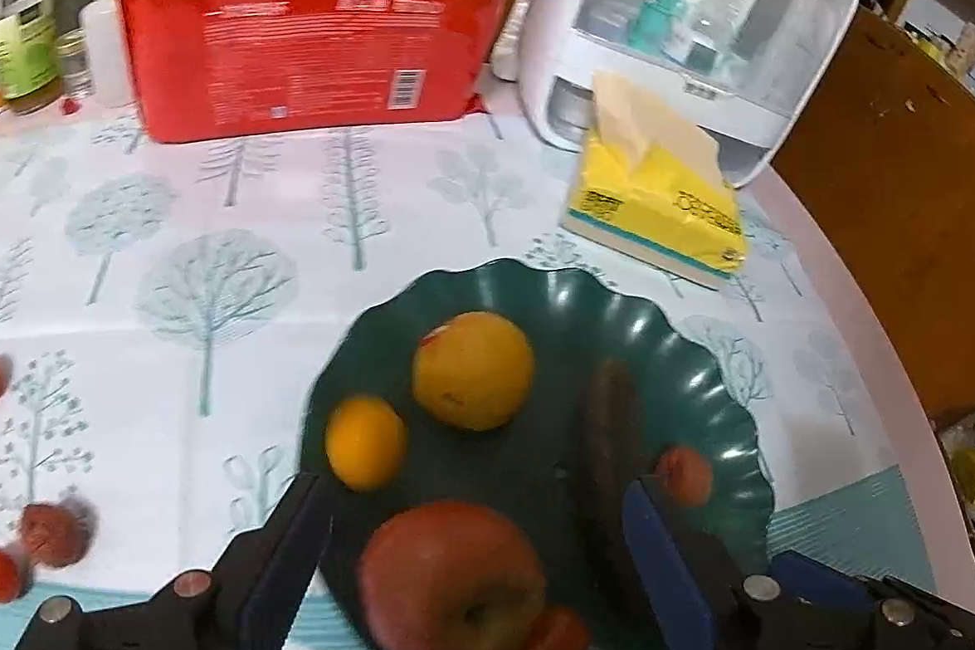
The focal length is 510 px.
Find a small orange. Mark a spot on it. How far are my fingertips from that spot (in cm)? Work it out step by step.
Where the fingertips would meet: pixel (469, 486), depth ≈ 13.1 cm
Small orange: pixel (365, 441), depth ≈ 20.0 cm
Ahead = object depth − fingertip depth = 20.0 − 13.1 = 6.9 cm
Right of the fingertips ≈ -4.2 cm
Down from the fingertips ≈ 0.1 cm
Distance = √(ahead² + right² + down²) = √(6.9² + (-4.2)² + 0.1²) = 8.1 cm
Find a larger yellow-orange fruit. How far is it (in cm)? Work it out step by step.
Location: (474, 368)
Edge pixels: (419, 343), (527, 397)
Apparent size = √((527 − 419)² + (397 − 343)²) = 121 px
Actual size ≈ 5.5 cm
Depth = focal length × actual size ÷ apparent size = 510 × 5.5 ÷ 121 = 23.2 cm
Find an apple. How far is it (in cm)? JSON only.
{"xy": [450, 588], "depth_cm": 15.0}
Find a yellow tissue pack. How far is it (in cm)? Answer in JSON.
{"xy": [657, 210], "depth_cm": 32.8}
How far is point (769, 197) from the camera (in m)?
0.49
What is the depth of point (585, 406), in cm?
24.4
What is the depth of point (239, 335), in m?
0.26
